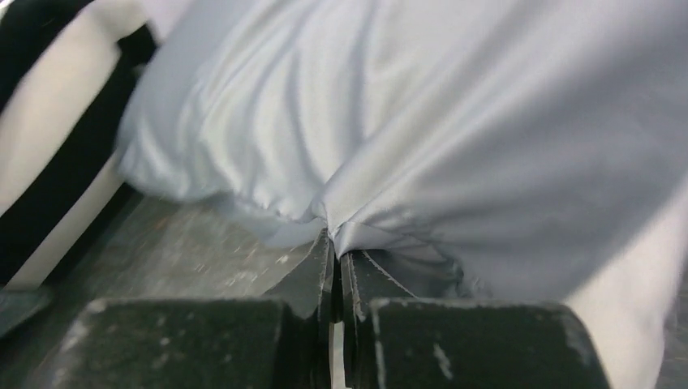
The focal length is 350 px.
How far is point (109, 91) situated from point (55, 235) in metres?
0.223

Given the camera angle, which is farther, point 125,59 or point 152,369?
point 125,59

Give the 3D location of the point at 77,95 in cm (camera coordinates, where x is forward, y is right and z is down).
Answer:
(44.7, -34.1, -13.0)

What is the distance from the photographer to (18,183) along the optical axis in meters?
0.436

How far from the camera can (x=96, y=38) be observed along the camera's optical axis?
1.463ft

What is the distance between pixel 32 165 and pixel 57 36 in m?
0.163

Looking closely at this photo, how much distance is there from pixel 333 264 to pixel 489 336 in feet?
0.246

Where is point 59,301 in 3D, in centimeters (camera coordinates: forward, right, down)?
(53.3, -43.4, 16.2)

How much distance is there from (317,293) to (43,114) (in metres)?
0.521

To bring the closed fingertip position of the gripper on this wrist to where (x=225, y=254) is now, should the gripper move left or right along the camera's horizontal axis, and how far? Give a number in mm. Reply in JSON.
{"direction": "left", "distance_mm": 150}

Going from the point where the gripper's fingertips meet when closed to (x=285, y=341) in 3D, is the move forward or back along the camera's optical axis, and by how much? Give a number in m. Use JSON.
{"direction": "back", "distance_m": 0.111}

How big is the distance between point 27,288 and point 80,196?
0.498ft

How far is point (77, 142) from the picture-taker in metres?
0.465

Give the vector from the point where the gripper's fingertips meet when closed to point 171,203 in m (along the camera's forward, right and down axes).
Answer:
(0.404, -0.269, -0.004)

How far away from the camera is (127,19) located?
0.468m

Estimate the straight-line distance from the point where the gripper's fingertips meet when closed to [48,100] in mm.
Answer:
476

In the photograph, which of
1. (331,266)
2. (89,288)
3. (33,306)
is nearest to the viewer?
(331,266)

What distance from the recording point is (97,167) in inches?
19.78

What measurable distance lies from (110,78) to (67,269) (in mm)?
312

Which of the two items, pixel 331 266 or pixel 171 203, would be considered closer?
pixel 331 266

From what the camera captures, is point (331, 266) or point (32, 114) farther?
point (32, 114)

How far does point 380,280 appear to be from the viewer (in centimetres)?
8.8

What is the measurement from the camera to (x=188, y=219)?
0.519 m

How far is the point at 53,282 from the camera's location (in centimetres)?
54.1

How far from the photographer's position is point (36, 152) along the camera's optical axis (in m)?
0.438

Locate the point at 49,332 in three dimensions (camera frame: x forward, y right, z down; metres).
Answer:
(0.504, -0.425, 0.199)

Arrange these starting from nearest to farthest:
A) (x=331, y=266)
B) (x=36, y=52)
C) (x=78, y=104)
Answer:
(x=331, y=266), (x=36, y=52), (x=78, y=104)
